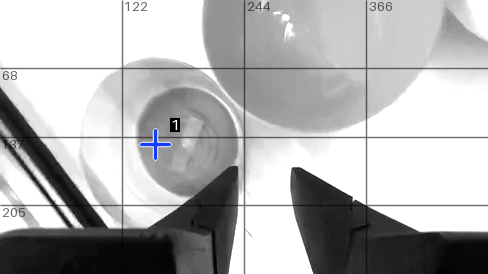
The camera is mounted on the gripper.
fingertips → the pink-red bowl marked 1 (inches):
5.4
